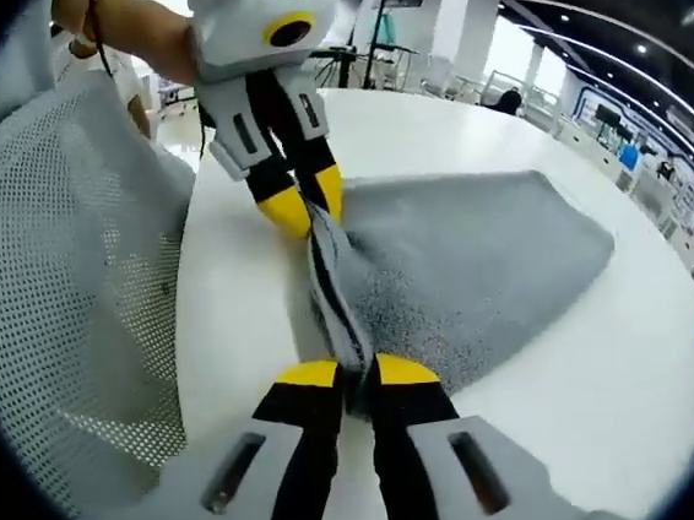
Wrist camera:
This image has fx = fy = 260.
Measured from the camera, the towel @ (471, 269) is 17.2 cm away.
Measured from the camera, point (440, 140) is 38.0 cm away.
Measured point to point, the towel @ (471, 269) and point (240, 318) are 15.7 cm apart.
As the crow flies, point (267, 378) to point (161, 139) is 329.4 cm.
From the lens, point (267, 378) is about 12.2 cm away.
